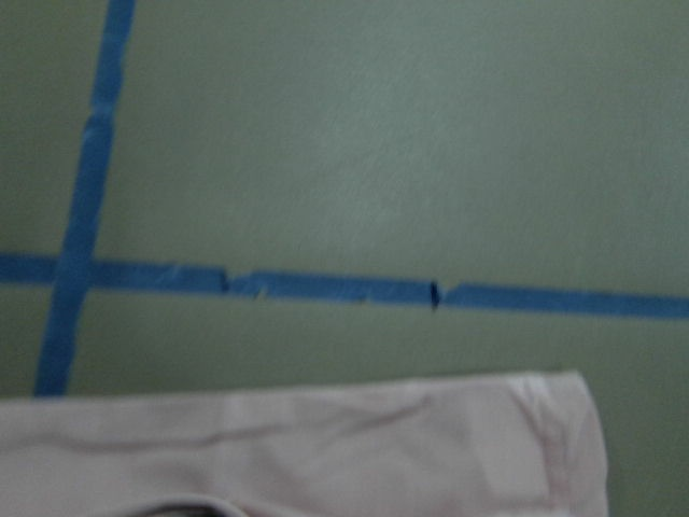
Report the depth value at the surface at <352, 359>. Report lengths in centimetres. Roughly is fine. 17 cm
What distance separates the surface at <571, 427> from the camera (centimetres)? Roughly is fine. 18 cm
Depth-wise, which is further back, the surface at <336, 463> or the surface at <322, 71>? the surface at <322, 71>
